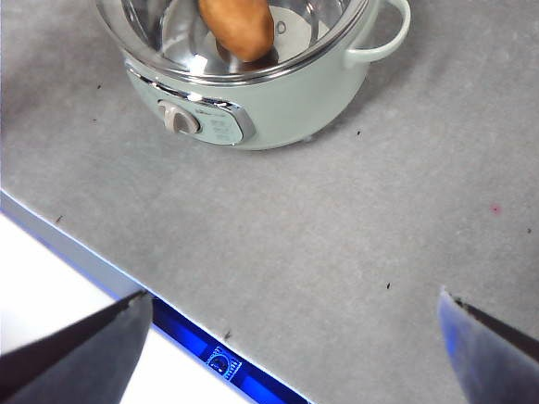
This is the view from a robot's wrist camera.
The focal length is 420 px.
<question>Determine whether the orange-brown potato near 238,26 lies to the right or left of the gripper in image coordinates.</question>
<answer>left</answer>
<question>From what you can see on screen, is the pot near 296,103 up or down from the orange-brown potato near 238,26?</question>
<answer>down</answer>
